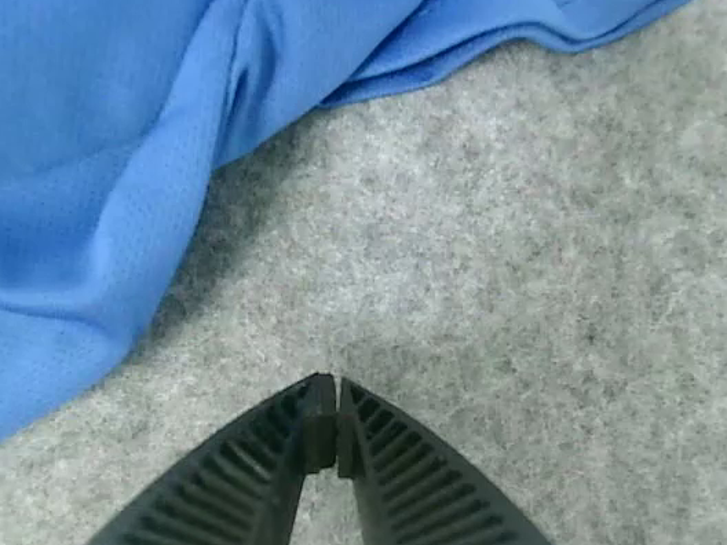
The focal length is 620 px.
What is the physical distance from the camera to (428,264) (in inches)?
5.64

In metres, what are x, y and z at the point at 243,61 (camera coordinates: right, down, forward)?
(-0.024, -0.043, 0.128)

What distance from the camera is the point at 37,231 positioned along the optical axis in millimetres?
124

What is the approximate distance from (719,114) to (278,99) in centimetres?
10.4

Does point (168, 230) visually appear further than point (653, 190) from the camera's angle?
No

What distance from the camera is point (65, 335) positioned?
0.124 m

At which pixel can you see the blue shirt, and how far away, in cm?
(76, 125), 12.9 cm

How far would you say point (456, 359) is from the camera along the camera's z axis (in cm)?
14.0

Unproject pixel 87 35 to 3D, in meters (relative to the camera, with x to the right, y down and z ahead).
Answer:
(-0.055, -0.047, 0.126)

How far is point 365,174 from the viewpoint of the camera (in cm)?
14.6

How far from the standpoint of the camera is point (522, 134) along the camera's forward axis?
14.8 centimetres

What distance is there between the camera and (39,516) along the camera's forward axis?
0.444 feet

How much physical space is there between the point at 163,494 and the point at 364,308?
0.211ft

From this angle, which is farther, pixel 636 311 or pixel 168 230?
pixel 636 311

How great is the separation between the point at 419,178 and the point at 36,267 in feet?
0.272

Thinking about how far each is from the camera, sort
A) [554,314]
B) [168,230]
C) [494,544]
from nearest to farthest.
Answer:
1. [494,544]
2. [168,230]
3. [554,314]

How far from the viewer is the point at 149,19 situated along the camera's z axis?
5.12 inches

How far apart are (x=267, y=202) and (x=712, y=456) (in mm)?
117
